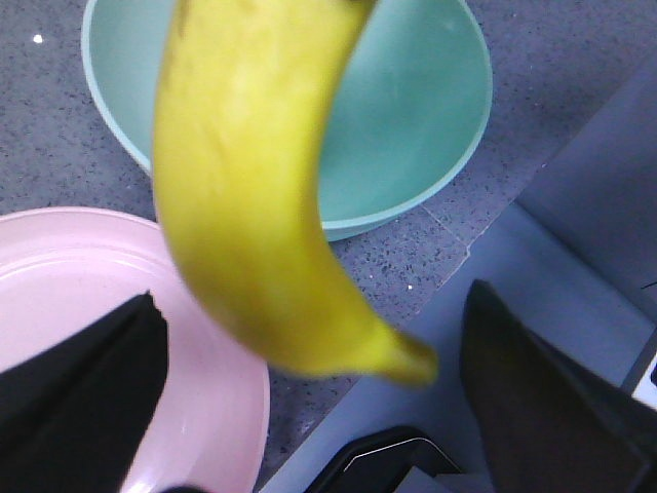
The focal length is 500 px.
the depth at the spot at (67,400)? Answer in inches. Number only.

3

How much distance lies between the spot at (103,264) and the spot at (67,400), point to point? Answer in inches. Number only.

8

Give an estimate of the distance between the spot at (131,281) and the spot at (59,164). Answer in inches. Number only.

3

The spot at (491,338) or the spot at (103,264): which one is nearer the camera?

spot at (491,338)

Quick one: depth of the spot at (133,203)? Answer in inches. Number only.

12

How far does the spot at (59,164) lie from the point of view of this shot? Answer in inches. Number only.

12

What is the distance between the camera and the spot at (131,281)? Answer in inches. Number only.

11

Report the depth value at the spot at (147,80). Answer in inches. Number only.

11

